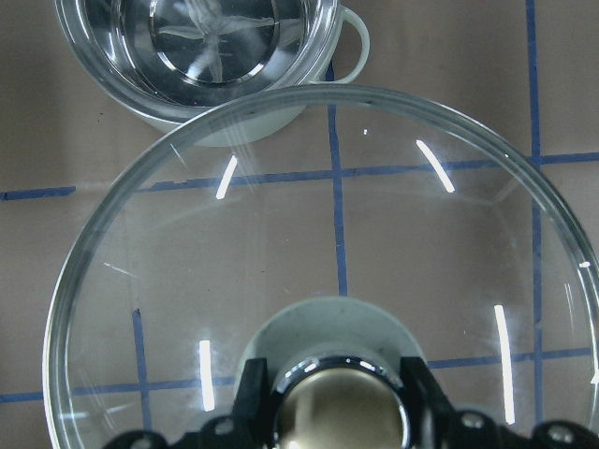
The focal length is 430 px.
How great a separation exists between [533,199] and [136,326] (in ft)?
1.312

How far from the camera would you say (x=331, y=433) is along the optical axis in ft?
0.407

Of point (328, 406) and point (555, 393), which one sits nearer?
point (328, 406)

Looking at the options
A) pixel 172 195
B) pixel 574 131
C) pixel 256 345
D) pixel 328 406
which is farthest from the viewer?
pixel 574 131

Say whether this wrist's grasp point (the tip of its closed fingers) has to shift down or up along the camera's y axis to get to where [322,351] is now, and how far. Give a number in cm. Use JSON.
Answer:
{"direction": "up", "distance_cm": 1.8}

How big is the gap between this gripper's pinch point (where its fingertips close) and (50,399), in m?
0.120

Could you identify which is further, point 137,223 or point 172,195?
point 172,195

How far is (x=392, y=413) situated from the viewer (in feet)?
0.411

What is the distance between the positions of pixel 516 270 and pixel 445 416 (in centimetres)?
45.9

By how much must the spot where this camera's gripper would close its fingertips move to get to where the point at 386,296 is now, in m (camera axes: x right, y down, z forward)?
(0.086, 0.029, 0.356)

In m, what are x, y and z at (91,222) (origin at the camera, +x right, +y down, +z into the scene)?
(-0.092, 0.000, 0.186)

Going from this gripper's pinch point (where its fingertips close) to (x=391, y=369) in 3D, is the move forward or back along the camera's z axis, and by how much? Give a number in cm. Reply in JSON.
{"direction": "back", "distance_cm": 2.6}

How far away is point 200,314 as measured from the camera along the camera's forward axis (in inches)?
18.22

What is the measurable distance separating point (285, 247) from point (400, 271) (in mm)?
139

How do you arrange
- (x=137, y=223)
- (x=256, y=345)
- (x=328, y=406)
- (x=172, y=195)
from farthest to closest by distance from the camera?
(x=172, y=195), (x=137, y=223), (x=256, y=345), (x=328, y=406)

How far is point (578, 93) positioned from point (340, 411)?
1.754ft

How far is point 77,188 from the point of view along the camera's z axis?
0.494m

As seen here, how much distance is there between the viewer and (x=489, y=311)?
52.1cm

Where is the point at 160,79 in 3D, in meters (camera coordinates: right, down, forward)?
(-0.151, -0.149, 0.450)

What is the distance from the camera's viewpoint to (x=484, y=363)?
0.525 meters

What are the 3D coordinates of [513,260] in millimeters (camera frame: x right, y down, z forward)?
(249, 47, 518)

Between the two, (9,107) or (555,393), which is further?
(555,393)

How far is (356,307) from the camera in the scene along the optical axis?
154 mm

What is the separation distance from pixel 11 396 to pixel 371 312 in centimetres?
54.4

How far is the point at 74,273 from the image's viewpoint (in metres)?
0.185

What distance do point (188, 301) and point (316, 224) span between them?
0.546 feet

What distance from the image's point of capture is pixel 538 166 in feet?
1.675
